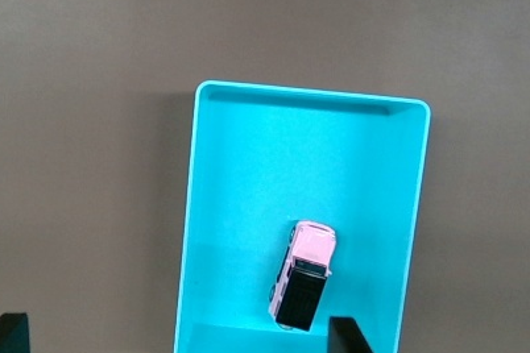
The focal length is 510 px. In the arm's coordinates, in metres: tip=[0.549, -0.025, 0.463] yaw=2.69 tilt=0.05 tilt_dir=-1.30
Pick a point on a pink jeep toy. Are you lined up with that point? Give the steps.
Pink jeep toy: at (306, 269)
Going straight down, the gripper lands at: (215, 160)
Gap right in the picture ≈ 0.104 m
Gap up in the picture ≈ -0.122 m
Picture right, in the arm's axes = (cos(yaw), sin(yaw)) = (cos(2.69), sin(2.69)) = (-0.900, 0.436)
Picture up, in the arm's axes = (-sin(yaw), cos(yaw)) = (-0.436, -0.900)
Move = gap right × picture right + gap up × picture up = 0.104 × (-0.900, 0.436) + (-0.122) × (-0.436, -0.900) = (-0.040, 0.155) m
Goal = tip + move = (0.549, -0.025) + (-0.040, 0.155) = (0.509, 0.130) m
Length of the move = √((-0.040)² + 0.155²) = 0.160 m
Lined up (within 0.02 m)? 0.160 ≥ 0.02, so no
